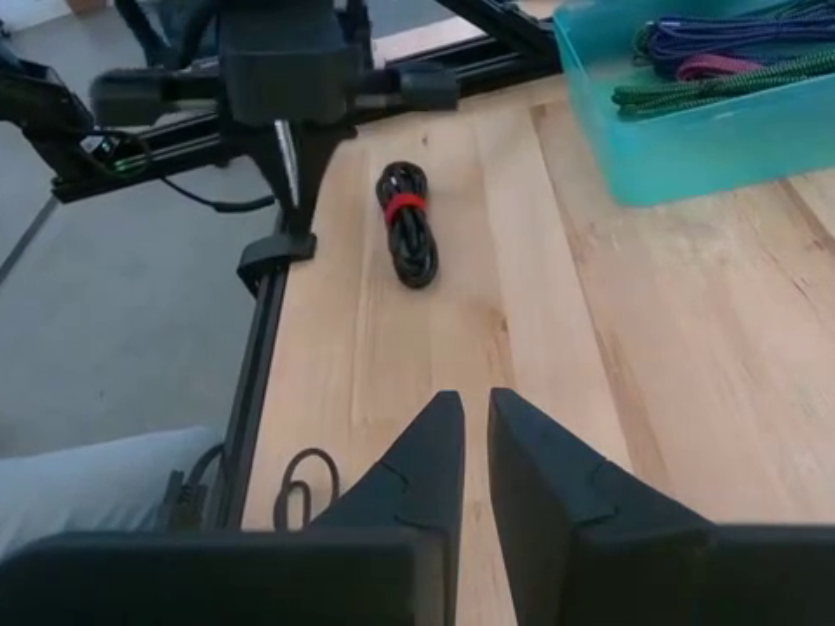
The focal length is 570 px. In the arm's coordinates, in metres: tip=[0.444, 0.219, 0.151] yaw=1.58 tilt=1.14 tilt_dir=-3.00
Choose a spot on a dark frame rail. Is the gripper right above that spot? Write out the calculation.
Dark frame rail: pixel (263, 350)
Where the gripper would land: below the image
Error right in the image ≈ -0.163 m
Error up in the image ≈ 0.176 m
Image right, in the arm's axes = (cos(yaw), sin(yaw)) = (cos(1.58), sin(1.58)) = (-0.009, 1.000)
Image up, in the arm's axes = (-sin(yaw), cos(yaw)) = (-1.000, -0.009)
Move = error right × image right + error up × image up = -0.163 × (-0.009, 1.000) + 0.176 × (-1.000, -0.009) = (-0.175, -0.165) m
New position = tip + move = (0.444, 0.219) + (-0.175, -0.165) = (0.269, 0.054) m
Length of the move = √((-0.175)² + (-0.165)²) = 0.241 m
Lined up (within 0.02 m)? 0.241 ≥ 0.02, so no
